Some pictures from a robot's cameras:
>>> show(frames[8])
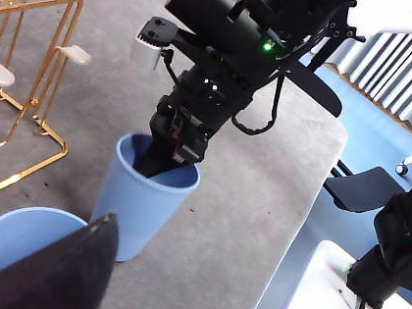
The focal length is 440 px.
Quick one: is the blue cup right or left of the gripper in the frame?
Left
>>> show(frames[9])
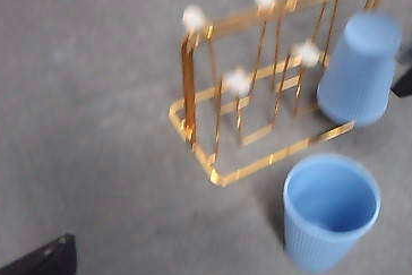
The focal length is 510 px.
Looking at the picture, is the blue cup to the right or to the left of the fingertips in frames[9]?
Right
